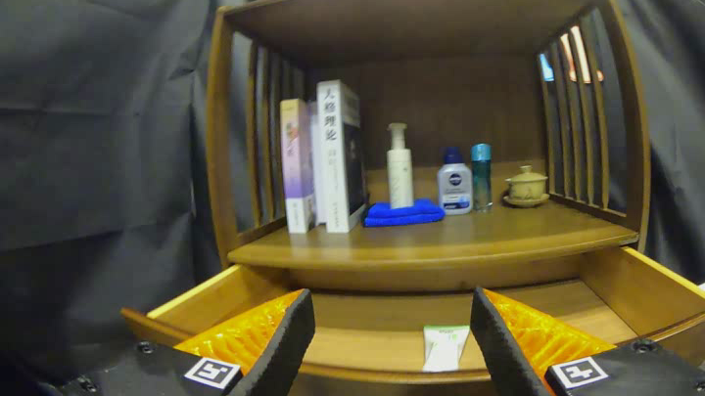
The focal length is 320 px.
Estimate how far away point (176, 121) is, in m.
0.803
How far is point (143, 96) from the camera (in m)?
0.718
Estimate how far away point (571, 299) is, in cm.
36.3
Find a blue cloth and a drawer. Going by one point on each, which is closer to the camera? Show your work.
Blue cloth: at (385, 216), depth ≈ 52.1 cm
Drawer: at (611, 292), depth ≈ 31.9 cm
Comparison: 31.9 < 52.1
Answer: drawer
